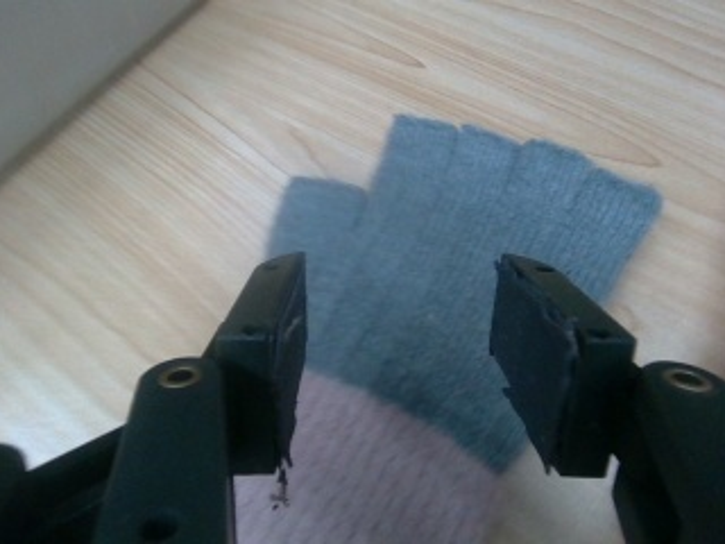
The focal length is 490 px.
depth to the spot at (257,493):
100 millimetres
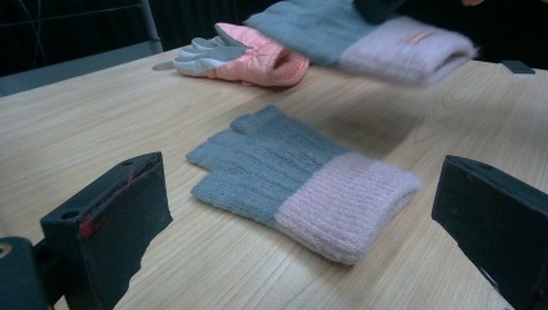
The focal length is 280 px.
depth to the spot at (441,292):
129 millimetres
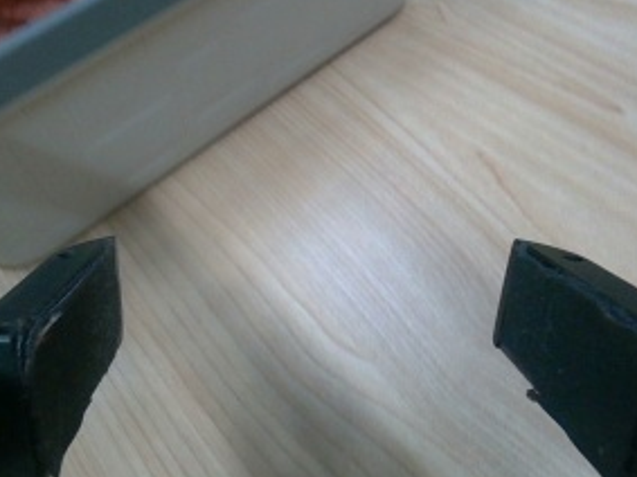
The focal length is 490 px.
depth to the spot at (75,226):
186 millimetres
